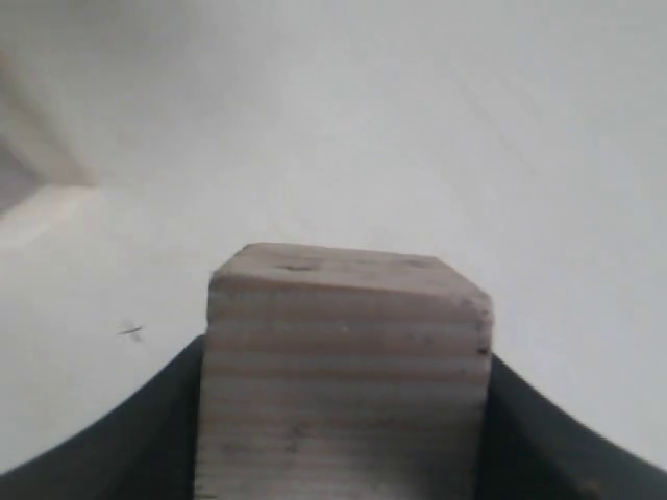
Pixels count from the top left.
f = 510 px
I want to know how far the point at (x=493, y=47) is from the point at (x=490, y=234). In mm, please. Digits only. 85
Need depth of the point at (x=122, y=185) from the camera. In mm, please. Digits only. 206
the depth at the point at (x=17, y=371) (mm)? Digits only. 205
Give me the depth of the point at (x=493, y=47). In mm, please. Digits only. 233
